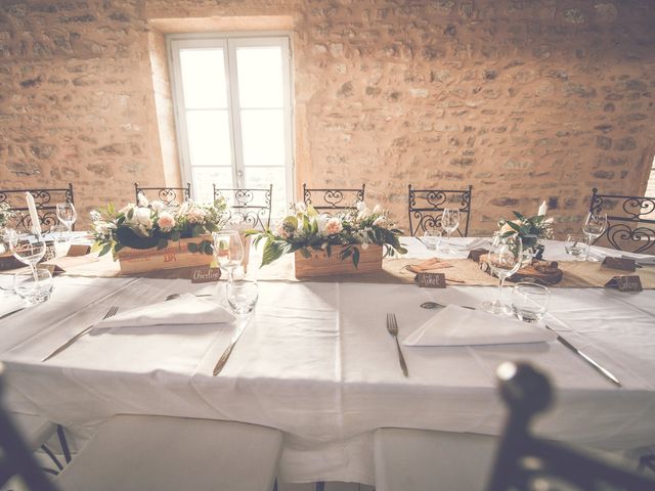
- What's the wine glass at pixel [504, 268]'s width?
[A] 65 millimetres [B] 108 millimetres [C] 39 millimetres
- A
- The floral arrangement at pixel [330, 232] length?
[A] 766 millimetres [B] 1405 millimetres [C] 418 millimetres [D] 2575 millimetres
- C
- What size is the folded napkin at pixel [475, 329] along its longest edge?
[A] 93 millimetres [B] 162 millimetres [C] 282 millimetres
- C
- what is distance of the folded napkin at pixel [475, 329] to the camera
[A] 743 millimetres [B] 454 millimetres
- A
- How long is the wine glass at pixel [504, 268], as best you can tell?
[A] 303 millimetres [B] 819 millimetres [C] 185 millimetres [D] 498 millimetres
- C
